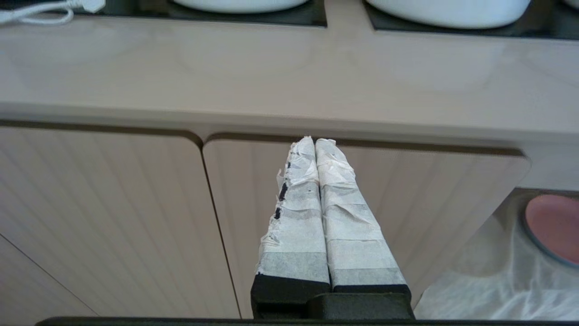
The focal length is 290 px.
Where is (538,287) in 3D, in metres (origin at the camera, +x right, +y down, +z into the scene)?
(0.600, 0.299, 0.709)

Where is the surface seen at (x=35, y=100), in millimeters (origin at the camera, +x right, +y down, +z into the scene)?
(-296, -74, 332)

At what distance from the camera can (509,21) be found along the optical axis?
0.56 meters

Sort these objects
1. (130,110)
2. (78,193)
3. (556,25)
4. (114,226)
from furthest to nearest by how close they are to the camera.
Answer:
(556,25), (114,226), (78,193), (130,110)

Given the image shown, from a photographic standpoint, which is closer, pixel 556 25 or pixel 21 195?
pixel 21 195

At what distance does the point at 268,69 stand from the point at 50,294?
2.443 feet

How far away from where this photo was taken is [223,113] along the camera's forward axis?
33.4cm

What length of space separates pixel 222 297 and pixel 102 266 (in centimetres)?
25.7

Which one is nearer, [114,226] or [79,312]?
[114,226]

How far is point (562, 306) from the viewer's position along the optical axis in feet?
2.34

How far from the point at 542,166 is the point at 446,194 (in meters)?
0.12

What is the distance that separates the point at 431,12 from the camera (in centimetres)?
51.9

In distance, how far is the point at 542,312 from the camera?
2.307 feet

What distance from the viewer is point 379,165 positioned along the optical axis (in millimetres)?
370

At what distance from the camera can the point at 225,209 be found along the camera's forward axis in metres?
0.43

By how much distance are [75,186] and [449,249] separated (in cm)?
59.8

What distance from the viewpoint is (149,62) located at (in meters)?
0.41
